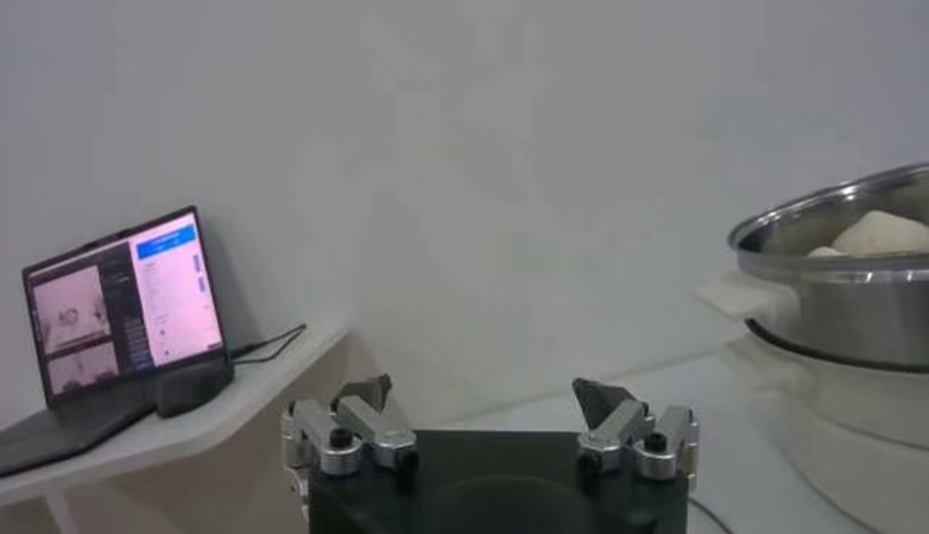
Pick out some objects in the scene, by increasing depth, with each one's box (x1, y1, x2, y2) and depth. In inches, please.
white electric steamer pot: [701, 165, 929, 534]; 12.2 in
white steamed bun: [832, 210, 929, 255]; 15.9 in
black laptop: [0, 206, 226, 476]; 30.5 in

